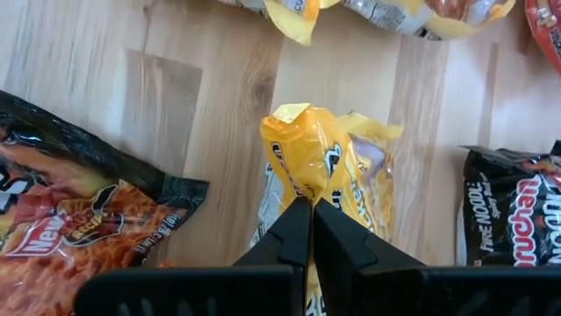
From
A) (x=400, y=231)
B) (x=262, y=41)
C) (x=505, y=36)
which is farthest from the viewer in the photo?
(x=505, y=36)

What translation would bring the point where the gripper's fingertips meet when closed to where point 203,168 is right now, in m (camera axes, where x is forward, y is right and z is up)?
(0.055, -0.056, 0.015)

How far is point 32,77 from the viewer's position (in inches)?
5.40

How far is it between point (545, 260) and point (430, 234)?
0.227 ft

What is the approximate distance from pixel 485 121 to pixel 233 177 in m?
0.22

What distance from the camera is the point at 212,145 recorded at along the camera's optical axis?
0.17m

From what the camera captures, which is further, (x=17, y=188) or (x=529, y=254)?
(x=529, y=254)

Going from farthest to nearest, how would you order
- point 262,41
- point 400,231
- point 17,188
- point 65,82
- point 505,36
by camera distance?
1. point 505,36
2. point 400,231
3. point 262,41
4. point 65,82
5. point 17,188

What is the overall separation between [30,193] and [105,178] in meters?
0.03

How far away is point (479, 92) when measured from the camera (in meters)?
0.24

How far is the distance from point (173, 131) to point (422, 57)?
0.19 metres

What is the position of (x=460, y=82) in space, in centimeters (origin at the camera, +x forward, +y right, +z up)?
(23.1, 14.6, 6.4)

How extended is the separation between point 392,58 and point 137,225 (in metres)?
0.20

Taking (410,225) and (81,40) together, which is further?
(410,225)

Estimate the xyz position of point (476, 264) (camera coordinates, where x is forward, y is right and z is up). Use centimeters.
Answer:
(20.8, 14.3, -7.7)

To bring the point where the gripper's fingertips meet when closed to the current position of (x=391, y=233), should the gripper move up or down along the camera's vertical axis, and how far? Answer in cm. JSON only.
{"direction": "down", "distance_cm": 3.4}

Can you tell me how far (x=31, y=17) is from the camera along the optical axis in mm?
137

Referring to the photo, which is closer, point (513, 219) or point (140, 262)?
point (140, 262)

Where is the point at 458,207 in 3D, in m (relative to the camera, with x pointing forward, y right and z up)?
(0.232, 0.144, -0.038)

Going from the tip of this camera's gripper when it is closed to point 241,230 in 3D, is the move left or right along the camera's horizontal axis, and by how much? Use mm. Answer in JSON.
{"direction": "left", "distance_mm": 35}

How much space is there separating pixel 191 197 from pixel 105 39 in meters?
0.09

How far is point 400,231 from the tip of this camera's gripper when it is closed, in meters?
0.13

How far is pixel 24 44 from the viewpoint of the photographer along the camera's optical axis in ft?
0.45

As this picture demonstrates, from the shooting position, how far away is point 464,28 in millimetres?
160

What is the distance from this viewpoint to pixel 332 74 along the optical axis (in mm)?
191

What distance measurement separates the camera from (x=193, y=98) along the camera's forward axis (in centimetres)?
16.2

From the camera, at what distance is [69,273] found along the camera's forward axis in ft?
0.39
